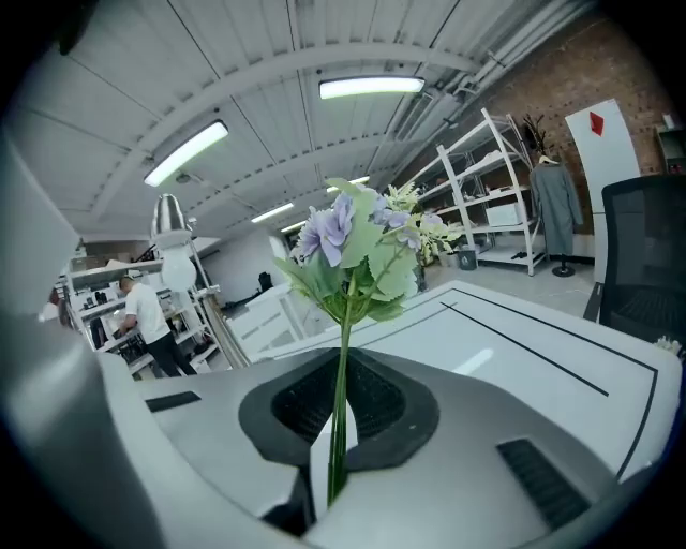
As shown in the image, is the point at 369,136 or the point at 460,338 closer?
the point at 460,338

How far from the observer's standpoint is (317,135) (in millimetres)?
2201

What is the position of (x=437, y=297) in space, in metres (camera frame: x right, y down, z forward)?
(0.267, 0.079, 0.426)

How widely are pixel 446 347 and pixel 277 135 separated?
291.0 cm

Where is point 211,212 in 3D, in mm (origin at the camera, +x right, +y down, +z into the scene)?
(-3146, -1352, 3087)

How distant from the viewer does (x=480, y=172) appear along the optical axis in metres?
1.68

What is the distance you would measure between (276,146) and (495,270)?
12.321 feet

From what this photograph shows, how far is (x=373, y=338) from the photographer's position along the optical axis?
1.196 ft

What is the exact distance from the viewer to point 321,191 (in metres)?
4.43

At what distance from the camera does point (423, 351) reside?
0.26 metres

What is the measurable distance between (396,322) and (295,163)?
3.36 meters

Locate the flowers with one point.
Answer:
(354, 247)

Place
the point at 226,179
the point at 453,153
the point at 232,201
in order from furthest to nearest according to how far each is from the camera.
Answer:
1. the point at 232,201
2. the point at 226,179
3. the point at 453,153

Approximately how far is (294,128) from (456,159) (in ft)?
8.64

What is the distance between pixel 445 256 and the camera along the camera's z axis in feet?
8.46

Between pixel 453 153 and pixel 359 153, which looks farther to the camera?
pixel 359 153

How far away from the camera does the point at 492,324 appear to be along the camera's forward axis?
23.6 centimetres

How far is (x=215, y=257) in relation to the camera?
191.09 inches
